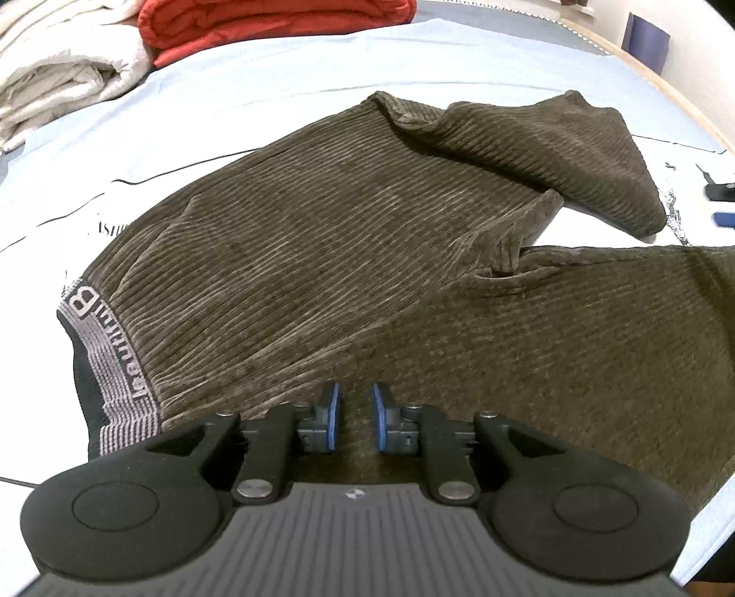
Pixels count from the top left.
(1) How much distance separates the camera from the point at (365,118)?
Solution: about 0.351 m
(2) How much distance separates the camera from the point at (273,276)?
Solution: about 0.236 m
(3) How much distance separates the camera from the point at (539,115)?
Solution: about 0.342 m
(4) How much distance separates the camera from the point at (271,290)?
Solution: about 0.229 m
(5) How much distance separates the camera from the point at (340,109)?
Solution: about 0.394 m
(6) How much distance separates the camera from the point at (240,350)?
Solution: about 0.199 m
